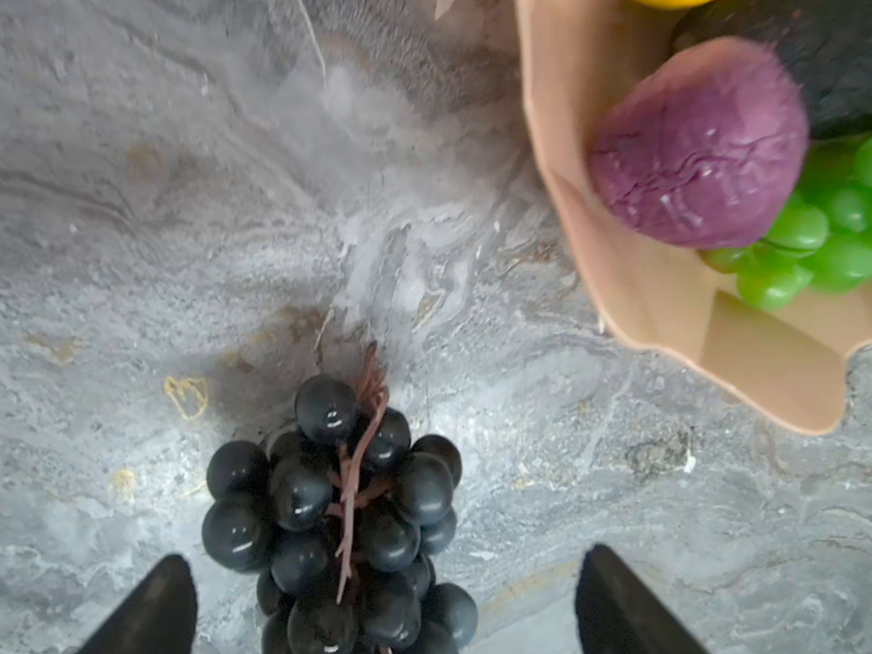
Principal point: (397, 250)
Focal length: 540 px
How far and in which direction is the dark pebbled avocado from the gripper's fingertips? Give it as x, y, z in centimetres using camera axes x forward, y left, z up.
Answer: (8.3, -14.9, 12.6)
